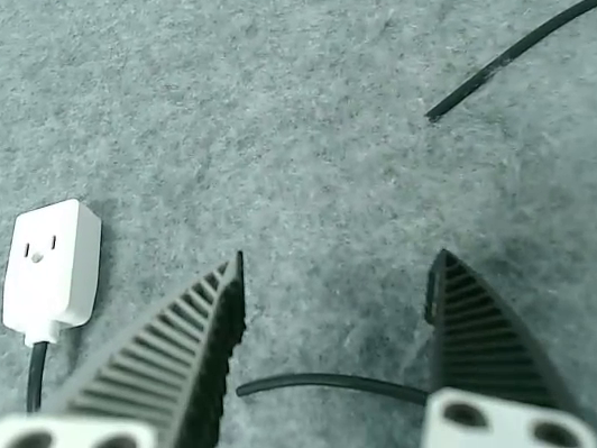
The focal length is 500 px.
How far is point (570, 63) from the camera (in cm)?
18.2
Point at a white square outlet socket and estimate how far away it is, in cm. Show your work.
Location: (52, 263)
Edges: (42, 346), (63, 201)
Span in the image = √((63 - 42)² + (346 - 201)²) = 147 px
True span ≈ 5.1 cm
Depth = focal length × true span / span in the image = 500 × 5.1 / 147 = 17.3 cm
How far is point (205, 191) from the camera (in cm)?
19.6
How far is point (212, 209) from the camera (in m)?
0.19
